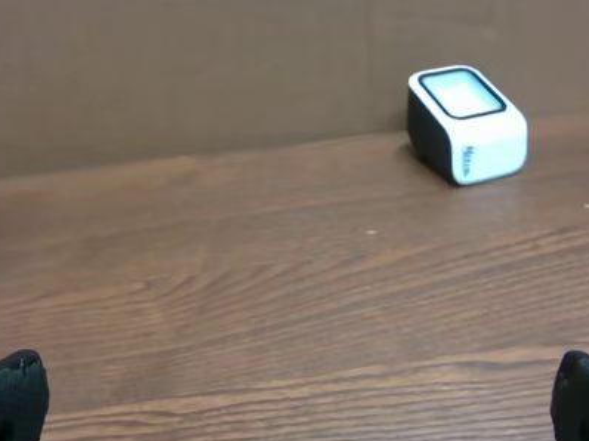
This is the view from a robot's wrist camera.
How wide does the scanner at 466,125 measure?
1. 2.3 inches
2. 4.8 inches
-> 2. 4.8 inches
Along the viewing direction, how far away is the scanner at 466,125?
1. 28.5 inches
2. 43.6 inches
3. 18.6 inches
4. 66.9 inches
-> 3. 18.6 inches
